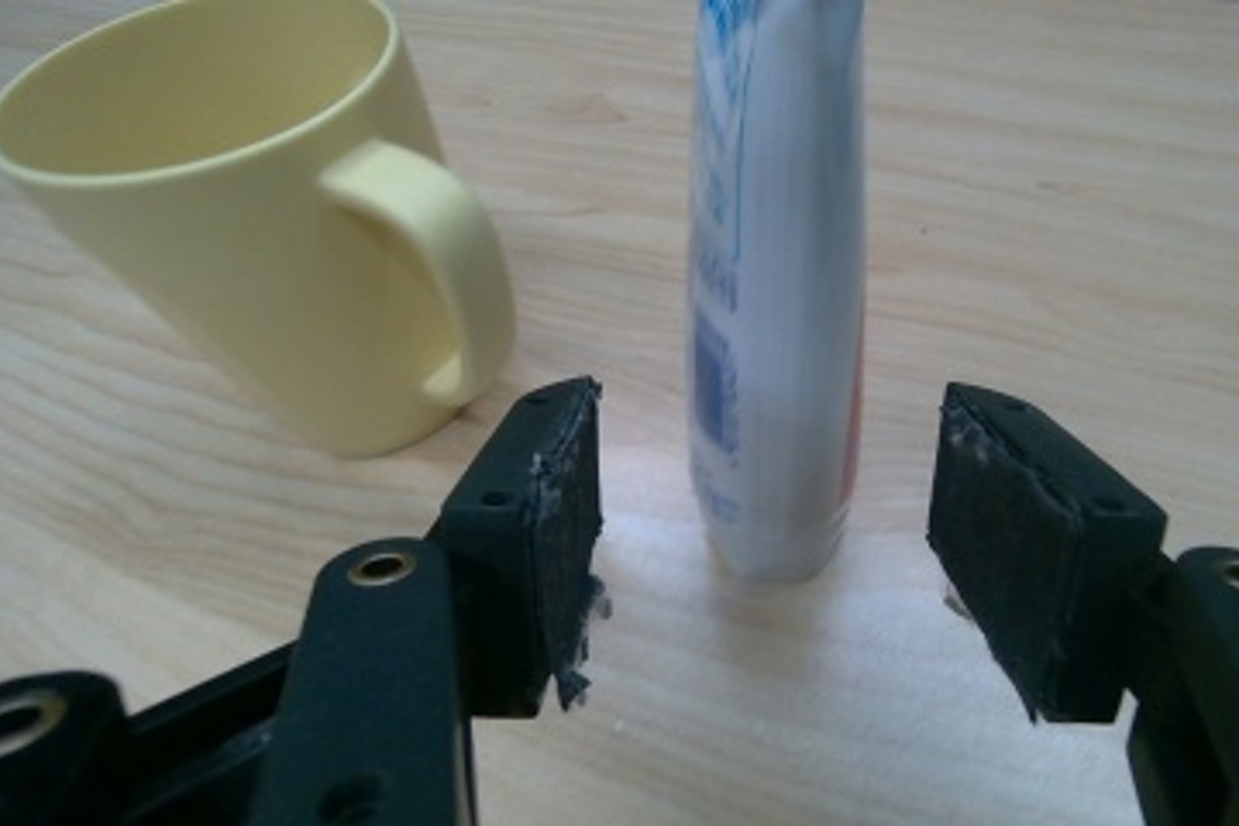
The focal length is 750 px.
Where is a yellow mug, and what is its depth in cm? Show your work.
Pixel: (266, 252)
Endpoints: (167, 316), (412, 70)
Size in the image = √((412 - 167)² + (316 - 70)²) = 347 px
Actual size ≈ 7.8 cm
Distance = focal length · actual size / size in the image = 750 · 7.8 / 347 = 16.9 cm
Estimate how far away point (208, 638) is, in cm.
18.9
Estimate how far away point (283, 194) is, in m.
0.147
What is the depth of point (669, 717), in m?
0.169
